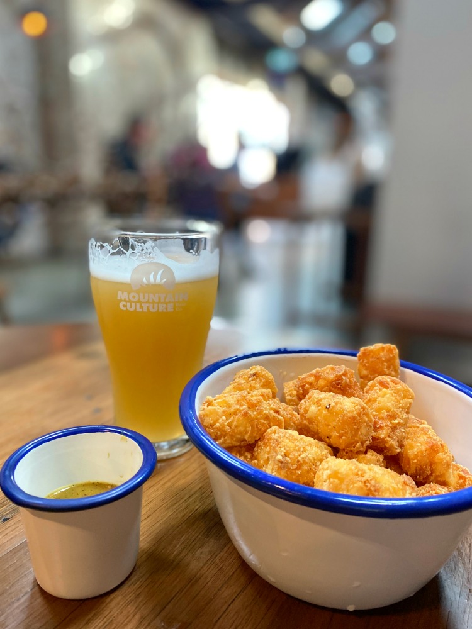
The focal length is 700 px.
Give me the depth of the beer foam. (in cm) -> 39.2 cm.
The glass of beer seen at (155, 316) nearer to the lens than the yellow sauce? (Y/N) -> N.
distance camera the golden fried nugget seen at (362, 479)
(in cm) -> 29.3 cm.
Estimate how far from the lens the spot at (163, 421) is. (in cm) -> 42.8 cm.
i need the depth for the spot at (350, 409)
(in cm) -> 32.0 cm.
